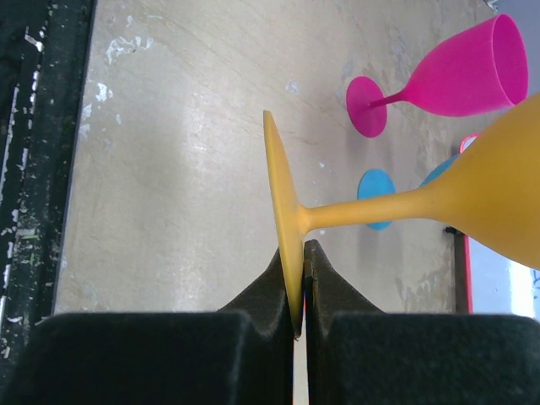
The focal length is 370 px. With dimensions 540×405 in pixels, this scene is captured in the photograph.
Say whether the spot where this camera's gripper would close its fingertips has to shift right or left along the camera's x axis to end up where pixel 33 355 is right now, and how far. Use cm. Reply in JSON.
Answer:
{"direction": "left", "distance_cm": 3.3}

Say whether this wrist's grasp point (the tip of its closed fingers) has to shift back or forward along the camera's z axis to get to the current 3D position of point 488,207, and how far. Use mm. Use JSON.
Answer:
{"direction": "back", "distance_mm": 39}

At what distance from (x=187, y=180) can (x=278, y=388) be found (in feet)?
0.834

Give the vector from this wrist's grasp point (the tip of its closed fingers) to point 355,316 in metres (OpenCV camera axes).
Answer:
(-0.004, -0.007, -0.115)

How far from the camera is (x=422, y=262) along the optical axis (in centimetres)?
48.6

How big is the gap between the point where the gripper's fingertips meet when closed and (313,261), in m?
0.035

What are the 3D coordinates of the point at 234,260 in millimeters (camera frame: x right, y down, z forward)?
(-30, 50, 321)

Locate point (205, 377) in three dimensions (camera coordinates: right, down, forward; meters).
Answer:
(-0.005, 0.015, 0.031)

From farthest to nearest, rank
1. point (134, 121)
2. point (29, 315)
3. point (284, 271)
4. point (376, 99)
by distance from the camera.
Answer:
point (376, 99) > point (134, 121) > point (29, 315) > point (284, 271)

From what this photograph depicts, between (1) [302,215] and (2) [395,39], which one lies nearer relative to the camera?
(1) [302,215]

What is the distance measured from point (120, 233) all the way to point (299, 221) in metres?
0.189

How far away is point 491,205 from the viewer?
0.109 meters

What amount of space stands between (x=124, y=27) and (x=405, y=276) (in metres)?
0.406

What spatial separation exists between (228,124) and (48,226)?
6.19 inches

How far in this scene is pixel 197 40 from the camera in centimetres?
31.6

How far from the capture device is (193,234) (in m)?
0.302

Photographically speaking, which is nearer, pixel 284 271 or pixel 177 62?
pixel 284 271

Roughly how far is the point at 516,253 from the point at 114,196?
24.9cm

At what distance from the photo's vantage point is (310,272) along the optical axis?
0.104 meters

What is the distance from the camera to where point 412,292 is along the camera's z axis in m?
0.469

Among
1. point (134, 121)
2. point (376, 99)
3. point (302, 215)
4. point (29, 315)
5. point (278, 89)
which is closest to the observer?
point (302, 215)

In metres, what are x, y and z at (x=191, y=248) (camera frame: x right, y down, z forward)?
(-0.062, 0.037, 0.300)

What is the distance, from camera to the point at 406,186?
477mm

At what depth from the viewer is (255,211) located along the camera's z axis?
338 millimetres

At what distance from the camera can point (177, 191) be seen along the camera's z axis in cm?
29.7

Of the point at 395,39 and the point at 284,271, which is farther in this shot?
the point at 395,39

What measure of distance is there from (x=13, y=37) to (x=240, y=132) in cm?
16.6
